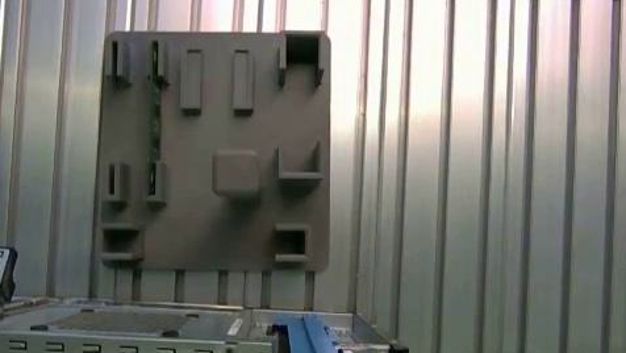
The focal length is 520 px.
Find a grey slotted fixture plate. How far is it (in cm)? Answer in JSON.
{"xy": [213, 132], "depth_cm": 47.1}
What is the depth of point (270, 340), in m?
0.322
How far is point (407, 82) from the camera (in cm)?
48.5
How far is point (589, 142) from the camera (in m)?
0.486
